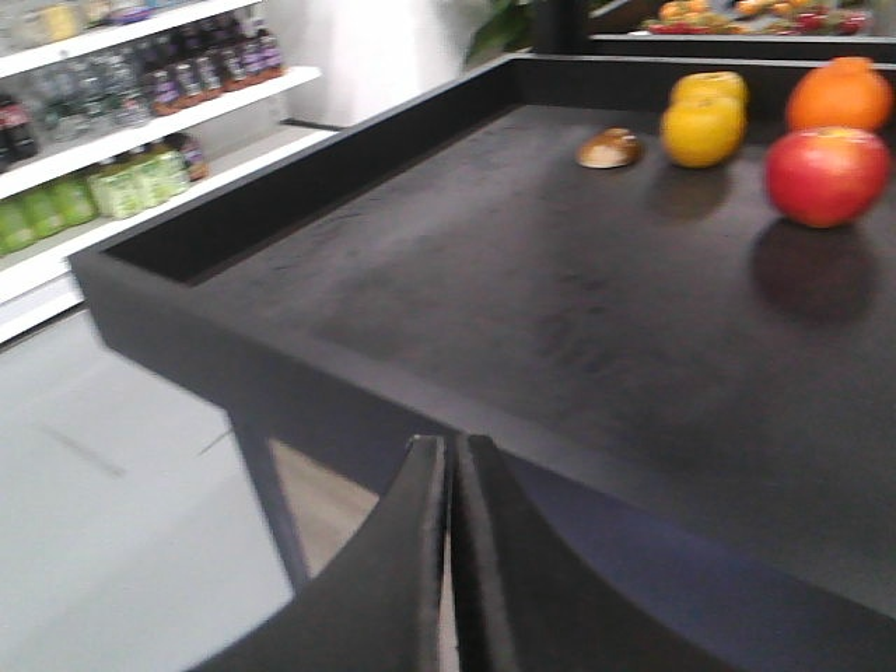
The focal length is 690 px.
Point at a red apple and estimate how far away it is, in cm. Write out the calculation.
Pixel: (826, 174)
Edge pixels: (828, 128), (828, 226)
Span in the image = 226 - 128 = 98 px
Physical span: about 8.5 cm
Distance from the camera = focal length * physical span / span in the image = 690 * 8.5 / 98 = 59.8 cm
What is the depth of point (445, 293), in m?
0.627
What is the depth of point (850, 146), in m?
0.594
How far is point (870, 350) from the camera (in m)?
0.484
